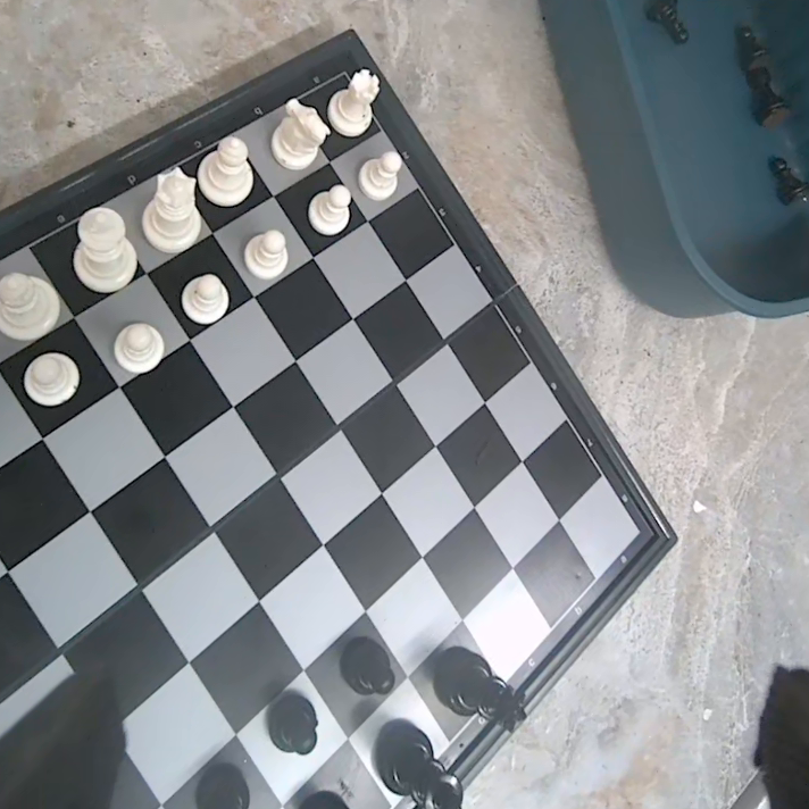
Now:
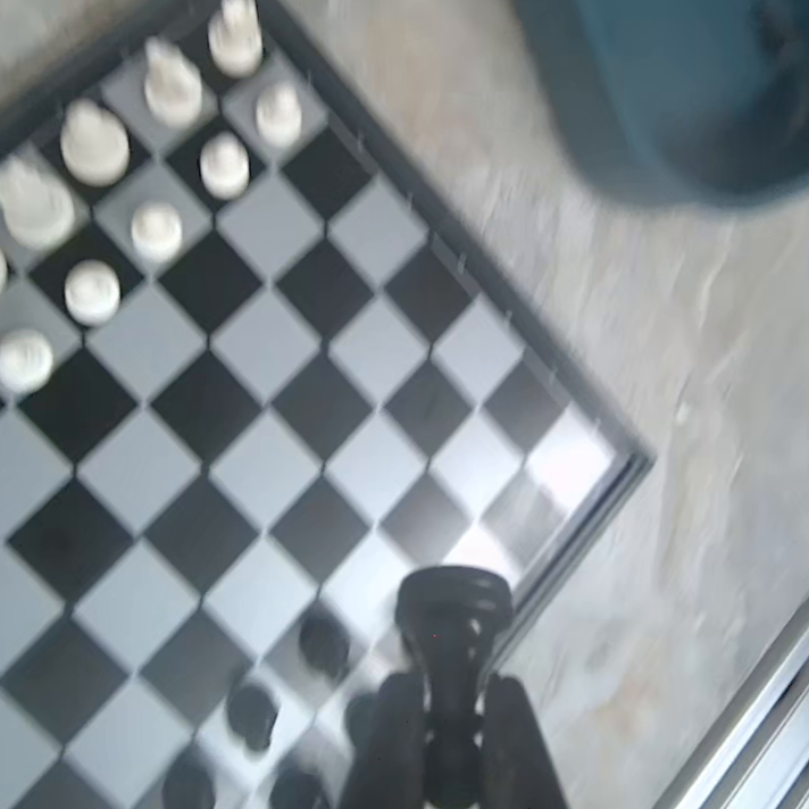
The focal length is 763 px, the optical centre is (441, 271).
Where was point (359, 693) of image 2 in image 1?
[391, 721]
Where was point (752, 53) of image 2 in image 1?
[768, 196]
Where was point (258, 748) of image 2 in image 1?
[293, 759]
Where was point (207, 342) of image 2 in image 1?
[295, 361]
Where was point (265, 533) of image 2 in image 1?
[324, 545]
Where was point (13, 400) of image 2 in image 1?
[123, 383]
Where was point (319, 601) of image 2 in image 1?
[365, 621]
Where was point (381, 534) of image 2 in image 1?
[427, 565]
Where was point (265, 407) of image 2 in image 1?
[338, 427]
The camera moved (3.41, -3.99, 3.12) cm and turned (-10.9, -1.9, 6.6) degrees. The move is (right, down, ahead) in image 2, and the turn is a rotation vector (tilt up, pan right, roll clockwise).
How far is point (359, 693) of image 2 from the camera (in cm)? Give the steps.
Match in image 1: (391, 721)
Lens distortion: small, but non-square pixels can throw off triangulation
Estimated depth ≈ 26.5 cm
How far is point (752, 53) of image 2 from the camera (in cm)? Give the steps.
Match in image 1: (768, 196)
Lens distortion: small, but non-square pixels can throw off triangulation
Estimated depth ≈ 37.1 cm
